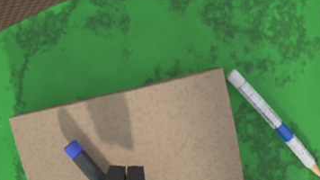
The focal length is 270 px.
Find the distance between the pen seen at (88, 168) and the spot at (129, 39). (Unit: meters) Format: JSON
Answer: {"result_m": 0.088}
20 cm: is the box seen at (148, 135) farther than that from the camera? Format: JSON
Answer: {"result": false}
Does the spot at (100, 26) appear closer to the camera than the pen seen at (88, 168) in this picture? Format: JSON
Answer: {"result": false}
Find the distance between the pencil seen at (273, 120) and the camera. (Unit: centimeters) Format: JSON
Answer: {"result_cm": 17.4}
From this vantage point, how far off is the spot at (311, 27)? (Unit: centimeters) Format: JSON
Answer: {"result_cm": 17.4}
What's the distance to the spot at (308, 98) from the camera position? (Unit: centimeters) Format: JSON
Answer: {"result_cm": 17.9}
